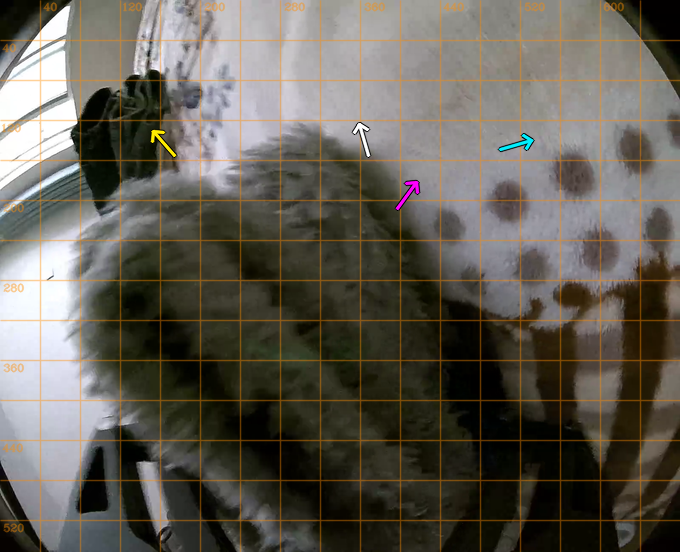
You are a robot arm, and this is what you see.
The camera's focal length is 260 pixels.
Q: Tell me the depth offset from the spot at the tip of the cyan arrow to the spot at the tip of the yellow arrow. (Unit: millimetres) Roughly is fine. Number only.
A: 240
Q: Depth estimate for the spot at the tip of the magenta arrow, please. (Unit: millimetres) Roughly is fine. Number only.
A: 92
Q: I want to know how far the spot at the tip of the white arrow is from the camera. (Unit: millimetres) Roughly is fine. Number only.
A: 101
